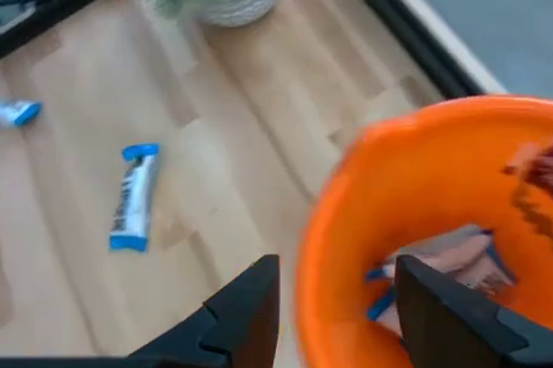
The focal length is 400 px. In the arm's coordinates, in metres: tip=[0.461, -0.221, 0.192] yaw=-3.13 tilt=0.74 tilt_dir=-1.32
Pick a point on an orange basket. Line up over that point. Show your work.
Orange basket: at (525, 166)
Where the gripper would land: (378, 321)
Error right in the picture ≈ 0.084 m
Error up in the picture ≈ 0.073 m
Picture right, in the arm's axes = (cos(yaw), sin(yaw)) = (cos(-3.13), sin(-3.13)) = (-1.000, -0.012)
Picture up, in the arm's axes = (-sin(yaw), cos(yaw)) = (0.012, -1.000)
Move = error right × picture right + error up × picture up = 0.084 × (-1.000, -0.012) + 0.073 × (0.012, -1.000) = (-0.083, -0.074) m
Goal = tip + move = (0.461, -0.221) + (-0.083, -0.074) = (0.378, -0.295) m
Distance to move = √((-0.083)² + (-0.074)²) = 0.111 m
Lined up before the move (within 0.02 m)? 0.111 ≥ 0.02, so no
